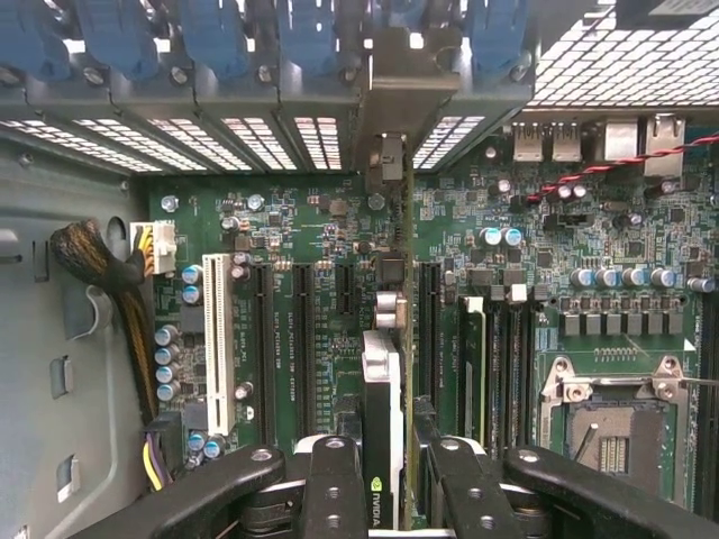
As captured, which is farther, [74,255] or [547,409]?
[547,409]

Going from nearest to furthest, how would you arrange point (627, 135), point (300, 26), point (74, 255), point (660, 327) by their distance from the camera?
point (300, 26)
point (74, 255)
point (627, 135)
point (660, 327)

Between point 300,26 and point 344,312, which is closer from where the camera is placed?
point 300,26

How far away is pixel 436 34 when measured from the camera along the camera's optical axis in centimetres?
10.1

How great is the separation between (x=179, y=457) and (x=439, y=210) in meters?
0.175

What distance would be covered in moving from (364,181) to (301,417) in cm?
12.1

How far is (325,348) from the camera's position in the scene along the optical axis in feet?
0.721

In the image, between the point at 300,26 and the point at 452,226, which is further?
the point at 452,226

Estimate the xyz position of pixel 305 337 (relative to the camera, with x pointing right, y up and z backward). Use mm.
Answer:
(-26, -31, -219)

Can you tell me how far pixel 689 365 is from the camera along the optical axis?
223 millimetres

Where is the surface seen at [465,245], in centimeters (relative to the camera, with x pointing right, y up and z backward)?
(5.3, 1.5, -21.8)

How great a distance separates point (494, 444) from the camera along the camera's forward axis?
0.222 metres

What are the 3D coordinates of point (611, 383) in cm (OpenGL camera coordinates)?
(12.7, -5.4, -21.9)

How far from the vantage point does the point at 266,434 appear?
0.220 m

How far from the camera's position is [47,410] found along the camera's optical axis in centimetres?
15.3

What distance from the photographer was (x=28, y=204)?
0.144 meters

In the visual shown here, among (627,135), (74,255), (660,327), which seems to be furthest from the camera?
(660,327)

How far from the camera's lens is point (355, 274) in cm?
21.7

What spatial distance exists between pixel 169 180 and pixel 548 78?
17.0 centimetres

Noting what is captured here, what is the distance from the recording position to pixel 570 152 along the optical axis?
20.1cm

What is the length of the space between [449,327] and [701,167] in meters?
0.149

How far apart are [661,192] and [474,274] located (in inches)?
3.88

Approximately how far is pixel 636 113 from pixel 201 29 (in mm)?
177
